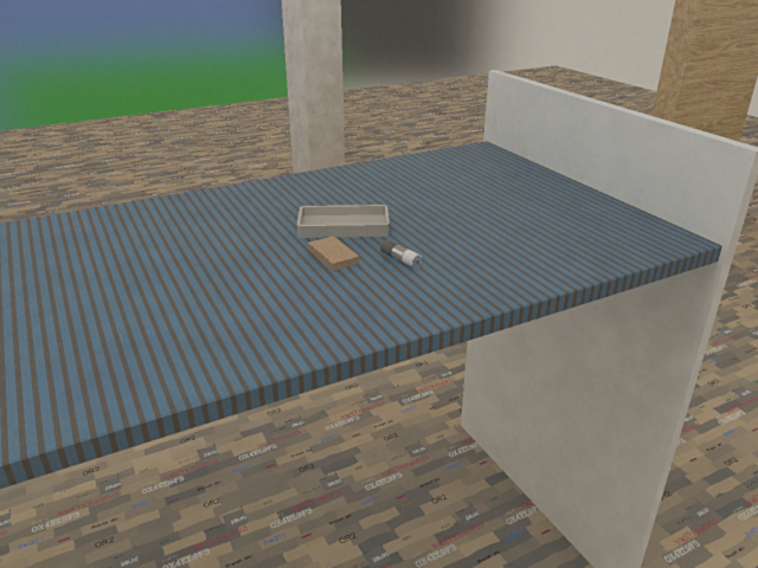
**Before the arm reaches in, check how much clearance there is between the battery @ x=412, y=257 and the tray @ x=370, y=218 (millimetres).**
Roughly 50 mm.

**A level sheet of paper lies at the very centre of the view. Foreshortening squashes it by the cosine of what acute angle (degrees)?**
Roughly 61°.

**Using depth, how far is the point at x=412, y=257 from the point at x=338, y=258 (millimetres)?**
Roughly 109 mm.

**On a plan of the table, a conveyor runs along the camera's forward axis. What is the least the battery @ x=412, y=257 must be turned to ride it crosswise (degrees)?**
Roughly 48°.

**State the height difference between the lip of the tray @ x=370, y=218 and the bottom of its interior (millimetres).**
Roughly 16 mm.

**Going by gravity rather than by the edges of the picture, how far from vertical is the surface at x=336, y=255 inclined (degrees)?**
Roughly 89°.

